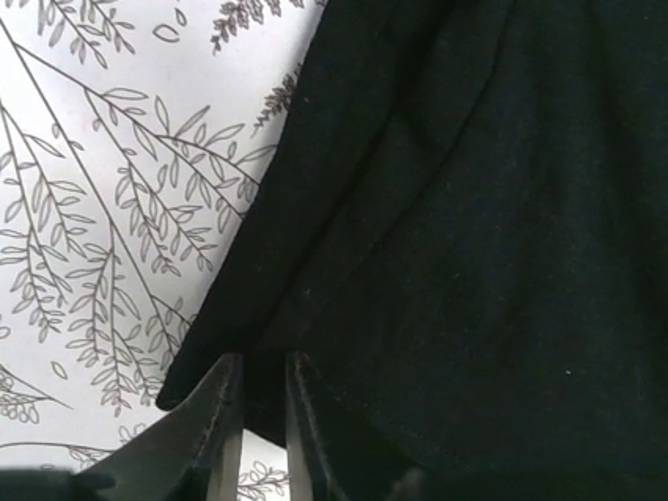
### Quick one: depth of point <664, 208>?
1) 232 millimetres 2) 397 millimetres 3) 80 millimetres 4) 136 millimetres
4)

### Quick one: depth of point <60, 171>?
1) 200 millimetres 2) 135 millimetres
2)

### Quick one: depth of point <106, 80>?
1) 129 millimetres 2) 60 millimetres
1)

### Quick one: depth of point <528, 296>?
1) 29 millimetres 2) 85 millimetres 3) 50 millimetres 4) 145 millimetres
4)

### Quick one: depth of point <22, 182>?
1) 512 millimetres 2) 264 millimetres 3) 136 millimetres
3)

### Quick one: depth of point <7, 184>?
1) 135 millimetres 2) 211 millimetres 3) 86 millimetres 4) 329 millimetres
1)

